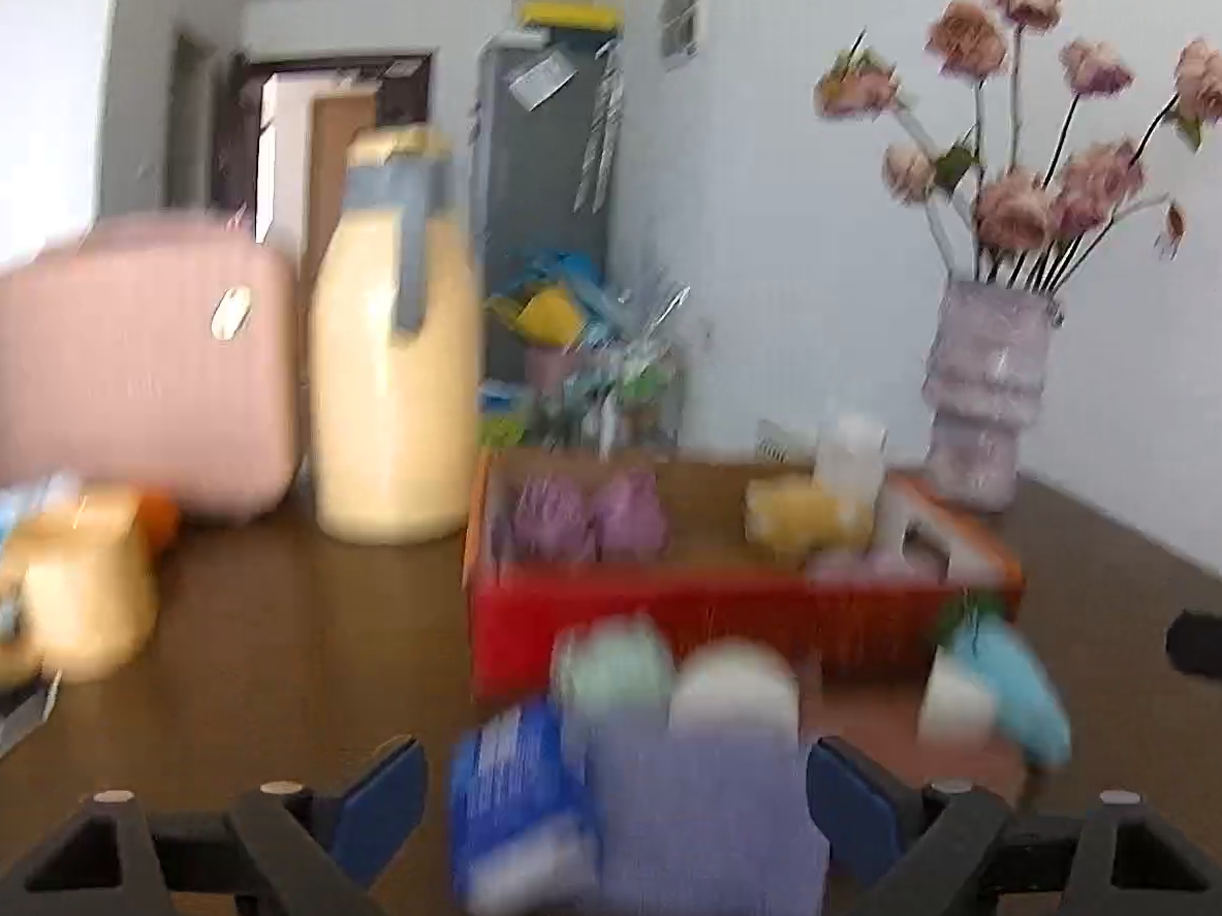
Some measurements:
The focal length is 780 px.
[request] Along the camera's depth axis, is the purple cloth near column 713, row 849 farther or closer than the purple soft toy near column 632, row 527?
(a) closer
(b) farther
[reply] (a) closer
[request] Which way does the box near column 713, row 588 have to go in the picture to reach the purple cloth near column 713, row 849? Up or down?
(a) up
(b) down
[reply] (b) down
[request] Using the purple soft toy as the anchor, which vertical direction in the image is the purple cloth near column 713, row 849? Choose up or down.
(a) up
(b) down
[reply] (b) down
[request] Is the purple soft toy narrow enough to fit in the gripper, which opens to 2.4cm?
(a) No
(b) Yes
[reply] (a) No
